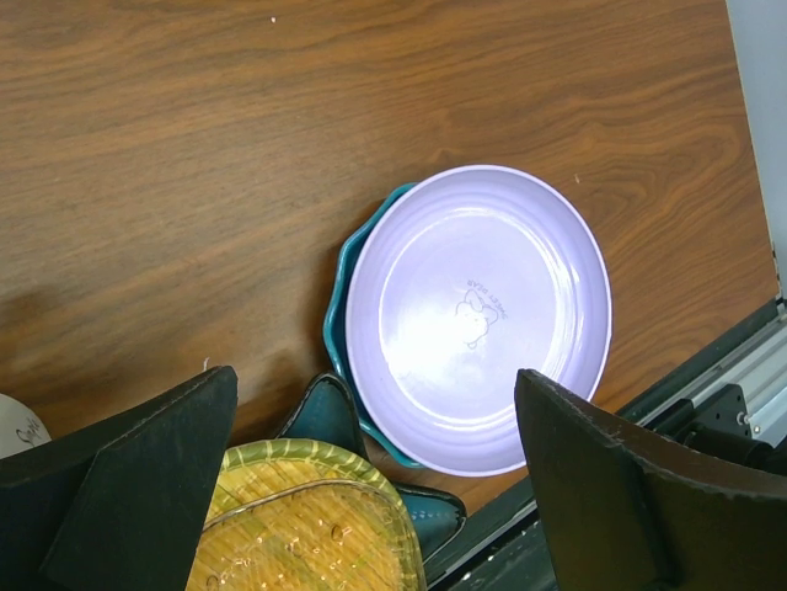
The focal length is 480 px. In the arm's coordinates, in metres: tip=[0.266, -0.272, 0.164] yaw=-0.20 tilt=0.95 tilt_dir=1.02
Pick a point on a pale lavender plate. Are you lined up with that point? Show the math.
Pale lavender plate: pixel (480, 283)
Where the gripper would land if lowered straight down: (272, 347)
Offset right in the picture ≈ 0.137 m
Offset up in the picture ≈ 0.041 m
Picture right, in the arm's axes = (cos(yaw), sin(yaw)) = (cos(-0.20), sin(-0.20)) = (0.980, -0.199)
Picture up, in the arm's axes = (-sin(yaw), cos(yaw)) = (0.199, 0.980)
Move = offset right × picture right + offset up × picture up = 0.137 × (0.980, -0.199) + 0.041 × (0.199, 0.980) = (0.142, 0.013) m
Target = tip + move = (0.266, -0.272) + (0.142, 0.013) = (0.408, -0.259) m
Distance to move = √(0.142² + 0.013²) = 0.143 m
Lined up (within 0.02 m)? 0.143 ≥ 0.02, so no
